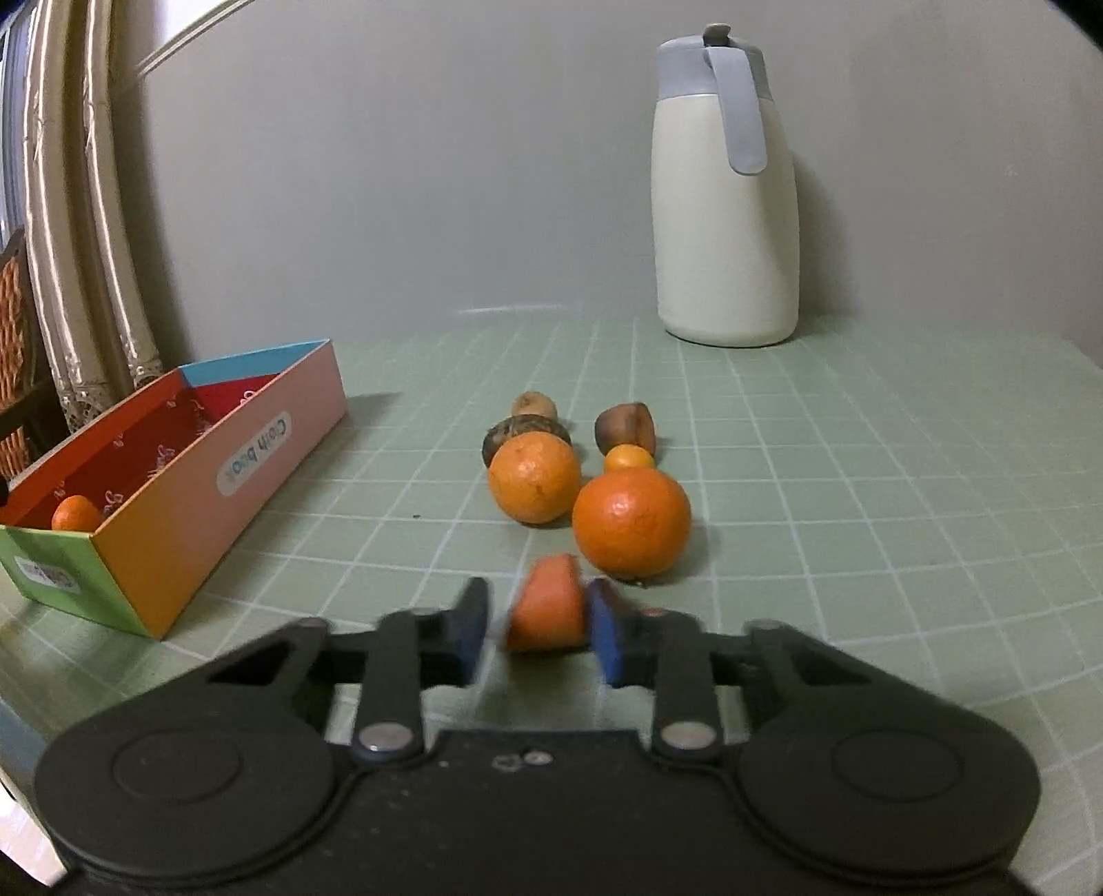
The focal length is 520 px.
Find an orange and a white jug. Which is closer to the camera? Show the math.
Orange: at (534, 474), depth: about 20.2 cm
White jug: at (733, 147), depth: about 27.5 cm
Compare the depths: 20.2 < 27.5
Closer to the camera: orange
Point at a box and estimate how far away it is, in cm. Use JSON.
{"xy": [181, 462], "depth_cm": 19.2}
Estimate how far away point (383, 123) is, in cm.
47.0
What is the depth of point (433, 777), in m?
0.050
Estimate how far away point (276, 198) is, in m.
0.538
